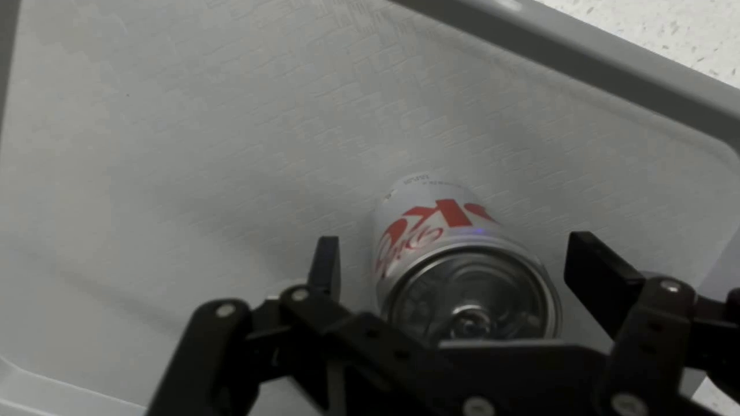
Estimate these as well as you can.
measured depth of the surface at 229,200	223 millimetres
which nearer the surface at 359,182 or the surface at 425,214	the surface at 425,214
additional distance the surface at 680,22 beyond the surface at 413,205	40 millimetres
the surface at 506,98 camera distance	209 millimetres
